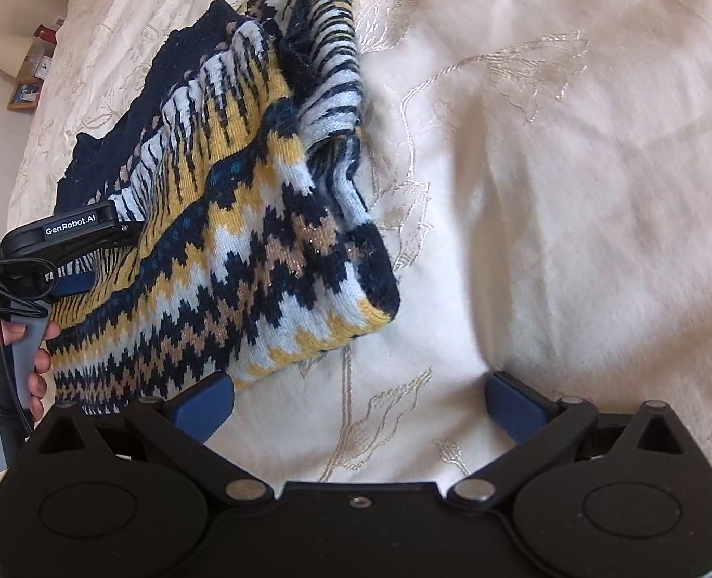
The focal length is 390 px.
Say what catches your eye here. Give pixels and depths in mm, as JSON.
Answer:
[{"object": "folded zigzag-knit sweater", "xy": [233, 217], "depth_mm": 176}]

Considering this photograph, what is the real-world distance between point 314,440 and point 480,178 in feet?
0.402

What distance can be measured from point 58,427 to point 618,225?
0.555ft

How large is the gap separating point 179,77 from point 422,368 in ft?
0.800

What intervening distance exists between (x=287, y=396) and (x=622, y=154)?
0.524ft

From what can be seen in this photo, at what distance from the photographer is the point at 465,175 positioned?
5.48 inches

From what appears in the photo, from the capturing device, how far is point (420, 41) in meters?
0.146

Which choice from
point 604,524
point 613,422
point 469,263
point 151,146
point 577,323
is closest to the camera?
point 604,524

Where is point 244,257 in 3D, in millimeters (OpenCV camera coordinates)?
(-51, -14, 172)

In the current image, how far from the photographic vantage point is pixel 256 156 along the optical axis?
0.167 m

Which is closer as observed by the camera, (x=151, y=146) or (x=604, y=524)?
(x=604, y=524)

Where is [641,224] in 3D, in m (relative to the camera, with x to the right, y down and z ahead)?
(0.091, -0.021, 0.099)

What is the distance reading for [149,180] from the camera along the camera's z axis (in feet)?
0.787

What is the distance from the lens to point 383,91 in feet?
0.514

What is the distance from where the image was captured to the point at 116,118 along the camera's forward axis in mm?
323

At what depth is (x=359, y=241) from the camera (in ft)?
0.456

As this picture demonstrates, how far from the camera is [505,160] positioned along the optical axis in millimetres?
129

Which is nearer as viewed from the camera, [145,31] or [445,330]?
[445,330]
